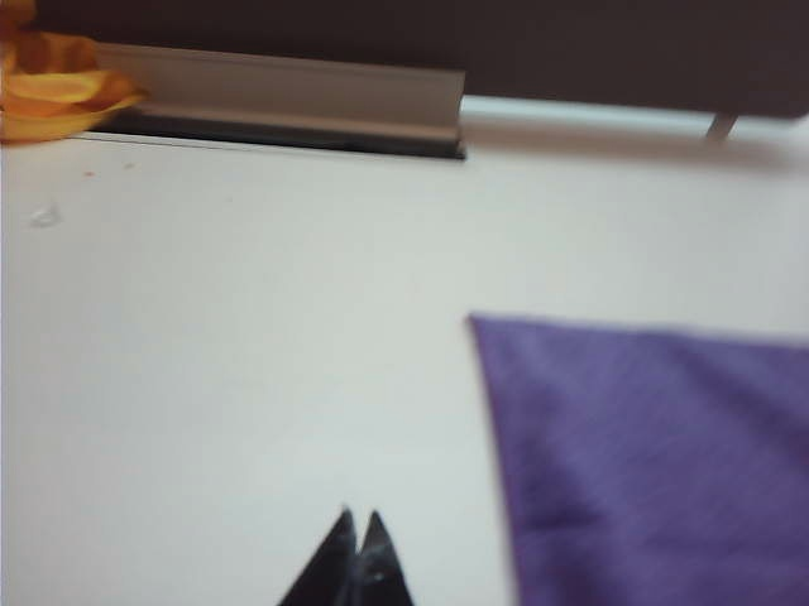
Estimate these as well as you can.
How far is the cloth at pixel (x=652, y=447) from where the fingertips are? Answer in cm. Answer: 22.1 cm
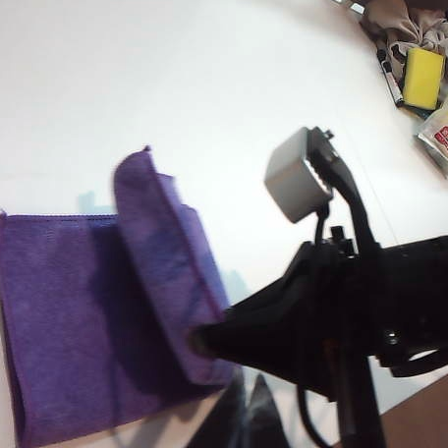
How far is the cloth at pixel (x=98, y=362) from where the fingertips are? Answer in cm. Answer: 23.3 cm
